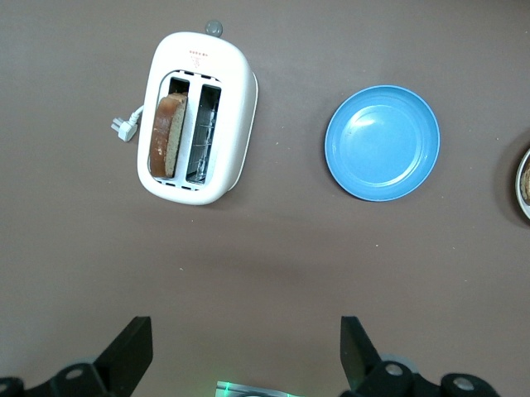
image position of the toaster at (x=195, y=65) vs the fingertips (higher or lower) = higher
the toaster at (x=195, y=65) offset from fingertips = left by 3.2 inches, up by 8.3 inches and forward by 10.1 inches
